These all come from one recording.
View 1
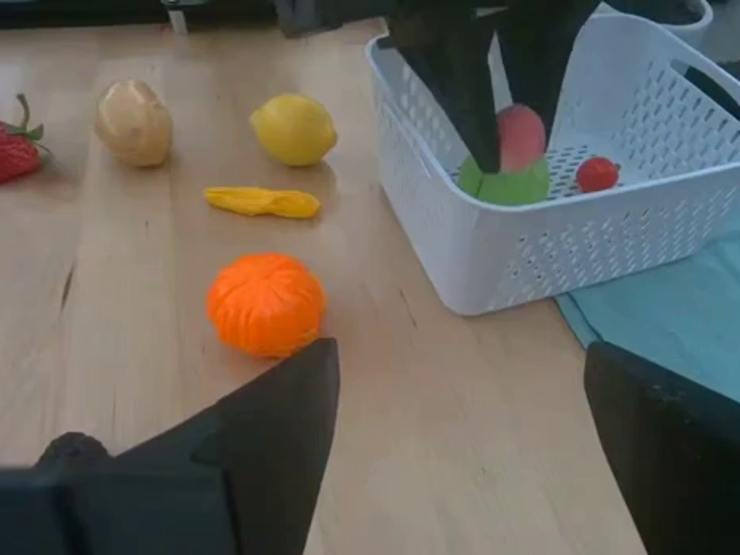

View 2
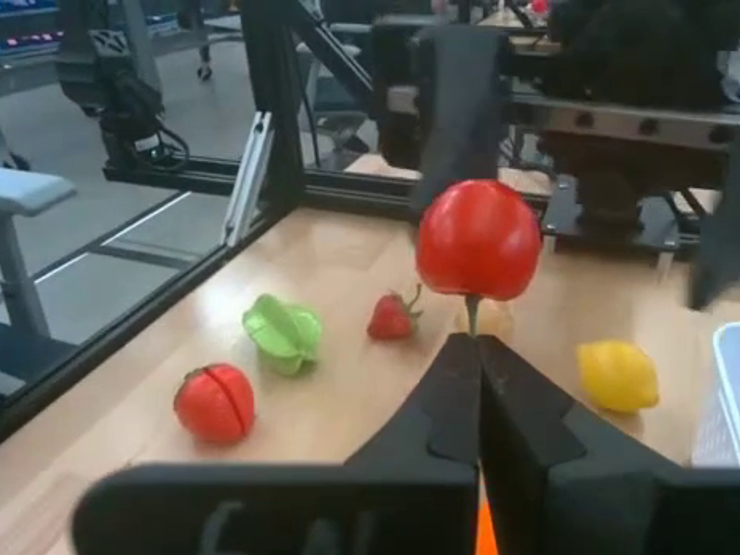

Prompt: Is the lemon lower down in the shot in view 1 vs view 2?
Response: No.

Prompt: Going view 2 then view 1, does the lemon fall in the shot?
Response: No.

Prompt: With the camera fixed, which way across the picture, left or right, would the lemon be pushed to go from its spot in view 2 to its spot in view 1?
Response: Left.

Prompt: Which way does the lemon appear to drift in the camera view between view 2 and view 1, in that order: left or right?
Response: Left.

